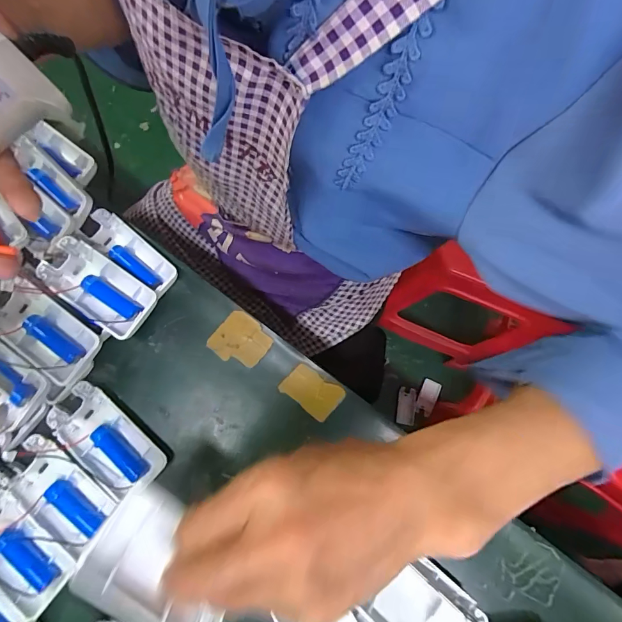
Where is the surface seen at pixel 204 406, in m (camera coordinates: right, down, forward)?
(-0.090, 0.079, 0.305)

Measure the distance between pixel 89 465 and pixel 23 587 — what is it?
3.40 inches

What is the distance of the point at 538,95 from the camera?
15.7cm

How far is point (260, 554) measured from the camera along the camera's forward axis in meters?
0.154

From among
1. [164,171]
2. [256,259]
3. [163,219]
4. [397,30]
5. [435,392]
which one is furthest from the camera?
[435,392]

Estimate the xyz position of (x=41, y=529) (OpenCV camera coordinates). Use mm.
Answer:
(-193, 155, 256)

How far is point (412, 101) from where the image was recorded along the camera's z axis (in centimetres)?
17.8

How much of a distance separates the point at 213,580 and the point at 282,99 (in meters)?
0.233

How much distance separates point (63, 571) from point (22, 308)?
198 millimetres

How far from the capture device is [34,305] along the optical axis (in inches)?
11.18

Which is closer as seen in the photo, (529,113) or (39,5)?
(529,113)

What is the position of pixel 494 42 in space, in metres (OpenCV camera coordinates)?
(0.071, -0.106, 0.147)

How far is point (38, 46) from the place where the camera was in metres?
0.172

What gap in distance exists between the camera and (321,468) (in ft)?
0.580

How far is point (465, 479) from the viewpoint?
19.1 centimetres

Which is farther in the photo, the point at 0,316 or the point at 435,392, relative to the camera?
the point at 435,392

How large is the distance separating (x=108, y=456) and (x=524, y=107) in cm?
33.4

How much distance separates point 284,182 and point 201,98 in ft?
0.248

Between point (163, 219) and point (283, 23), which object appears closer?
point (283, 23)

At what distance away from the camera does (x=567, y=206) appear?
0.620 ft

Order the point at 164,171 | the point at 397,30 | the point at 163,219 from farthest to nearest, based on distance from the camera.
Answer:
the point at 164,171 > the point at 163,219 > the point at 397,30

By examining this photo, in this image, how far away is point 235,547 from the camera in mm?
156

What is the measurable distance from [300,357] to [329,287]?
14.9cm
